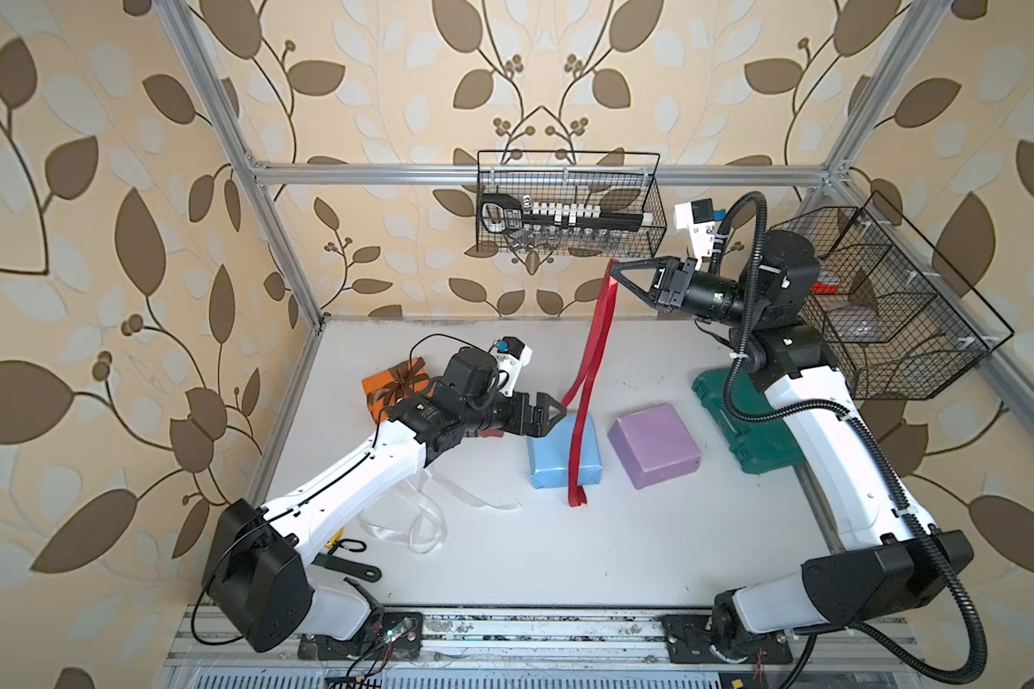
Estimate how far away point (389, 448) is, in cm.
52.4
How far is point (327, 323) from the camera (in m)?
1.238
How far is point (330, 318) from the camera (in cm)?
124.7
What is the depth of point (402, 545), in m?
0.853
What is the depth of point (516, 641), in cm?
75.9
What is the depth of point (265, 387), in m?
1.017
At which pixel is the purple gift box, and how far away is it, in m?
(654, 444), 0.902 m
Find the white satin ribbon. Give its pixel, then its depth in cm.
(426, 528), 87.0 cm
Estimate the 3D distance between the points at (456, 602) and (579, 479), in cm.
30.6
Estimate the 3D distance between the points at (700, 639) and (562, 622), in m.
0.225
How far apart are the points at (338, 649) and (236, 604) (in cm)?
31.9
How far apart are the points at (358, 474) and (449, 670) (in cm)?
44.6
